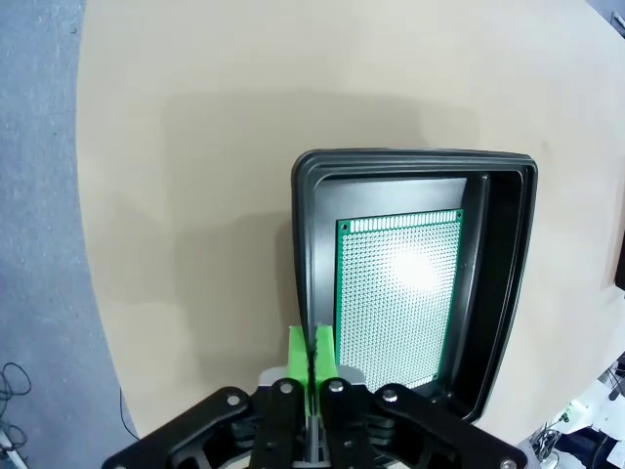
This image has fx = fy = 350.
For this image, determine the depth of pixel (267, 40).
A) 15 centimetres B) 22 centimetres
A
Work out how far pixel (237, 83) is from pixel (523, 139).
A) 31 centimetres B) 22 centimetres
B
What is the Euclidean distance between pixel (92, 217) and pixel (267, 40)?
A) 12 centimetres B) 8 centimetres
A
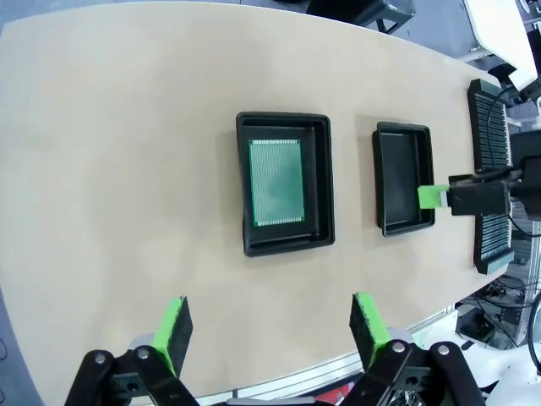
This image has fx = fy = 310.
For this image, determine the depth of pixel (259, 241).
A) 20 centimetres B) 43 centimetres
B
Work out how far pixel (290, 84) is from pixel (501, 260).
A) 38 centimetres B) 69 centimetres
B
What is the Euclidean distance between pixel (323, 20) and pixel (269, 210)?
A) 34 centimetres B) 19 centimetres
A
